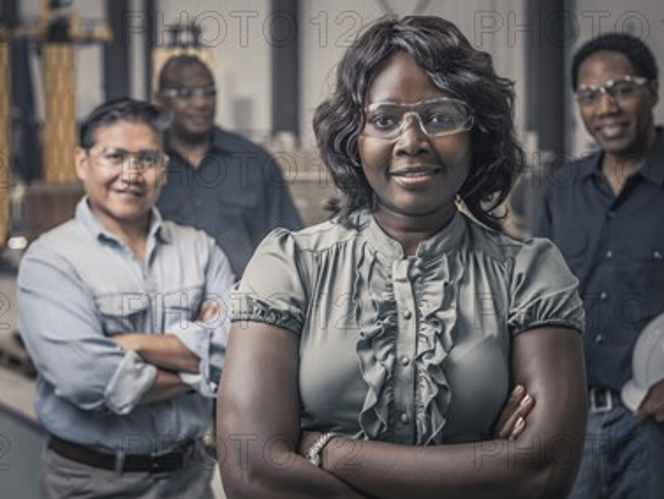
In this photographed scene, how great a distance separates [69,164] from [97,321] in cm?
758

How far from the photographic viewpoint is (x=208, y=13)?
38.1 feet

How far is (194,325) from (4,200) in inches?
223

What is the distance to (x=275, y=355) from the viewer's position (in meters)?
1.52

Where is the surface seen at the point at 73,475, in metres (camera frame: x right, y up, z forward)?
(-0.66, -0.57, 2.63)

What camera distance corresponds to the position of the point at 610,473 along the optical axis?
9.08 ft

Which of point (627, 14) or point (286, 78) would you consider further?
point (286, 78)

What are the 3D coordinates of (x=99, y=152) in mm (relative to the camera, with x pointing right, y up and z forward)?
(-590, 246, 2615)

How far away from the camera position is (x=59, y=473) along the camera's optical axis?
8.72 feet

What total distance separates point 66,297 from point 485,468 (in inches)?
54.2

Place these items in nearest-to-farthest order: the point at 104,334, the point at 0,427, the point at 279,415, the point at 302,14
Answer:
1. the point at 279,415
2. the point at 104,334
3. the point at 0,427
4. the point at 302,14

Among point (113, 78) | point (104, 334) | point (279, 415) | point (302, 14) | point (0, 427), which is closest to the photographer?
point (279, 415)

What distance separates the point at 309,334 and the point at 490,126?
416 mm

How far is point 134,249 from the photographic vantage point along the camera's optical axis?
267cm

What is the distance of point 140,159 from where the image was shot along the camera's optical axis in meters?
2.62

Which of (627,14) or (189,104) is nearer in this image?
(189,104)

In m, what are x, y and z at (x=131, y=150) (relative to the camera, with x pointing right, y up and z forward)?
(-0.51, 0.25, 2.61)

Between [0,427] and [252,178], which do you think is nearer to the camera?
[252,178]

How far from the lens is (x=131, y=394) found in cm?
249

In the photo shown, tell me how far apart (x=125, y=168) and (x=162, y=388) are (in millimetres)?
561

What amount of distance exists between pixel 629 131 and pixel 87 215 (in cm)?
143

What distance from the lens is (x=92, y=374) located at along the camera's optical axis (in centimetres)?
248

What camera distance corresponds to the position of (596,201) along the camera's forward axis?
2.84 m
